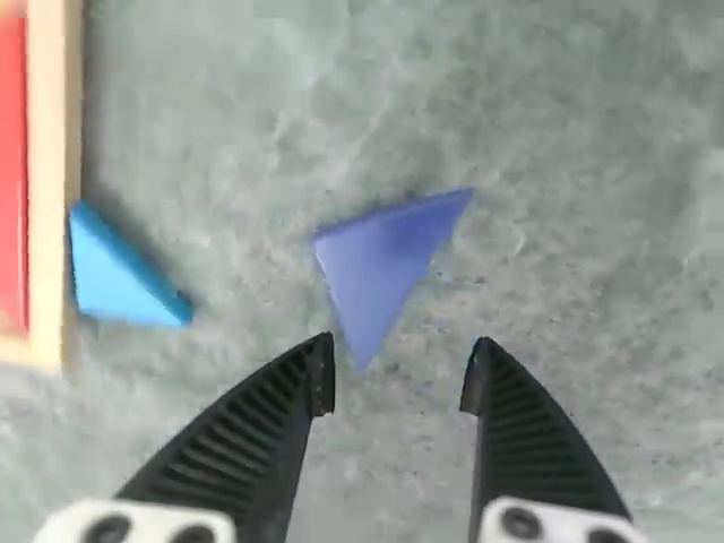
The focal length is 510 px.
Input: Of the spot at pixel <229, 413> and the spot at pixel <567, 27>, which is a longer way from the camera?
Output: spot at pixel <567, 27>
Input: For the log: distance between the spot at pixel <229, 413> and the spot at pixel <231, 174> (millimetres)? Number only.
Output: 81
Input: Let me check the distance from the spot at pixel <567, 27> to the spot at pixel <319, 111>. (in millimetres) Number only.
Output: 72
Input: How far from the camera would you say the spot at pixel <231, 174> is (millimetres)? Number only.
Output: 155
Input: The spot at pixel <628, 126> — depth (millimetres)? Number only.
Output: 148
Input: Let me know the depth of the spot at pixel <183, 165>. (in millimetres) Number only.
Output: 154
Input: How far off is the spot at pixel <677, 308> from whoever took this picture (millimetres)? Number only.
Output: 168
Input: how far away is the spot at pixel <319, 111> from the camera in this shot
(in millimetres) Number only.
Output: 148
